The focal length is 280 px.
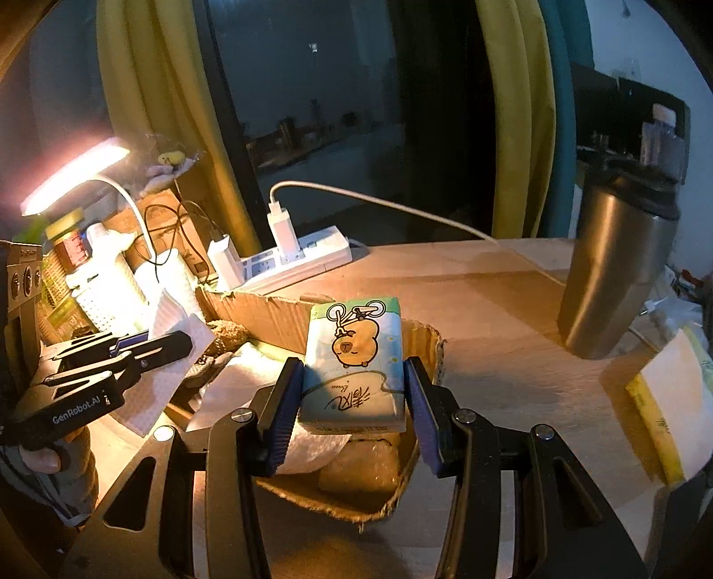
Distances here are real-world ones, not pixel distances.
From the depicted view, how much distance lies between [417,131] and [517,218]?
1.245ft

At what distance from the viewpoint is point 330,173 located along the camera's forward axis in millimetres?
709

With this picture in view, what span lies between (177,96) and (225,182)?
0.22 m

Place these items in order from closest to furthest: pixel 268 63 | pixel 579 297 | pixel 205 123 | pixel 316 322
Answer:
pixel 316 322 → pixel 579 297 → pixel 205 123 → pixel 268 63

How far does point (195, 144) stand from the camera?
37.0 cm

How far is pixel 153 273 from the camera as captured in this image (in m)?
0.34

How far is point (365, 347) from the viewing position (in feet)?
0.39

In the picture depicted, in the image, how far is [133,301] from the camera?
1.087 ft

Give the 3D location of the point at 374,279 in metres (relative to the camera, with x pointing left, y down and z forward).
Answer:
(-0.028, -0.014, 0.335)

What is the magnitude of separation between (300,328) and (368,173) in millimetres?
624

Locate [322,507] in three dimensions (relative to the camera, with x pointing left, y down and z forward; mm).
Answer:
(14, 103, 100)

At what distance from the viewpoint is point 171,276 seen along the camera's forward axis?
0.35m

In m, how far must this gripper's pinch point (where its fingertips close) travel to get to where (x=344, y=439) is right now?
0.05

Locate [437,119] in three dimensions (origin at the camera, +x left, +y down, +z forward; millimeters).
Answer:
(-236, -477, 627)

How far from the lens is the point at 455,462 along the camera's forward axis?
0.205 ft

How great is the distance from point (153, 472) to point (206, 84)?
521mm

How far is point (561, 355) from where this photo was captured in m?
0.19

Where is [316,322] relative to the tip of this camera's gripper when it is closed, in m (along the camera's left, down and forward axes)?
(0.019, -0.021, 0.004)

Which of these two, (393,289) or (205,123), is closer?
(393,289)

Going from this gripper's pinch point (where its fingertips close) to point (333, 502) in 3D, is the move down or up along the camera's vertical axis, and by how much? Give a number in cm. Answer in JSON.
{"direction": "down", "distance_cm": 9.6}

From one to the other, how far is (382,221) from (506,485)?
0.71 metres

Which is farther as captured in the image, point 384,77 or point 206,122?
point 384,77

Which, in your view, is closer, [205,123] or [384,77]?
[205,123]

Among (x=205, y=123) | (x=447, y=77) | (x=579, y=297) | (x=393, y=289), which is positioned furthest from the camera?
(x=447, y=77)

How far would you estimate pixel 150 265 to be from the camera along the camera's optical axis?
34.5 cm

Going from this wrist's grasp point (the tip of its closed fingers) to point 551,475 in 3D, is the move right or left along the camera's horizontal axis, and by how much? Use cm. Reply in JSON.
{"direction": "right", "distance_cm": 5.0}

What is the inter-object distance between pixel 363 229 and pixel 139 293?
59.0 centimetres
